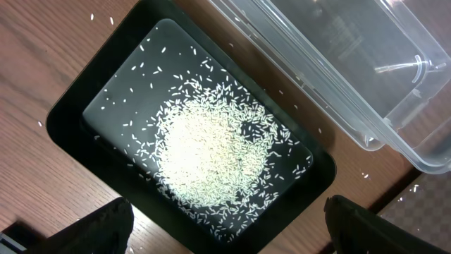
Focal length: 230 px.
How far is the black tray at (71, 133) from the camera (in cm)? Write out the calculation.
Physical size ≈ 27.9 cm
Edges: (96, 55), (279, 232)
Apparent size = sqrt((279 - 96)^2 + (232 - 55)^2) = 255 px
Distance from the camera = focal length * physical size / apparent size = 230 * 27.9 / 255 = 25.2 cm
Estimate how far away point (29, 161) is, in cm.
28.2
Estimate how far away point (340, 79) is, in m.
0.17
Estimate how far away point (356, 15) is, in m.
0.25
